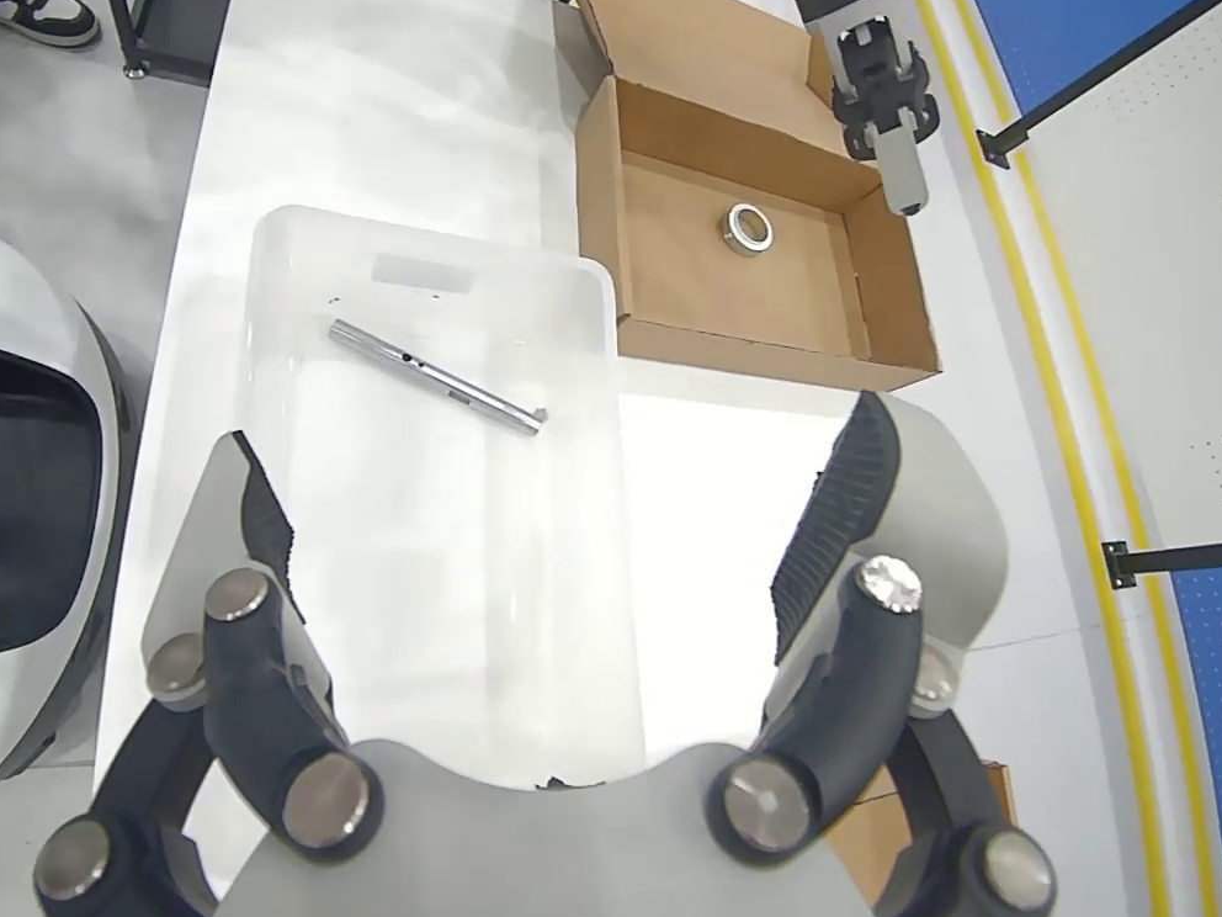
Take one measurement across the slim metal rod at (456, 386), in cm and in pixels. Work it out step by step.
True size ≈ 15.2 cm
Edge pixels: (330, 328), (541, 425)
Apparent size = √((541 - 330)² + (425 - 328)²) = 232 px
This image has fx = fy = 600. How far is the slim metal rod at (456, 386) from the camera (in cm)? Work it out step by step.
Depth = focal length × true size / apparent size = 600 × 15.2 / 232 = 39.3 cm
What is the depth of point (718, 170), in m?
0.582
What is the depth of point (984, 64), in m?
2.191
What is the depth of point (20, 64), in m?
0.973
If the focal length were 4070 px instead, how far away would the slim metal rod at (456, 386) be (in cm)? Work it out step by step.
Depth = focal length × true size / apparent size = 4070 × 15.2 / 232 = 266.7 cm
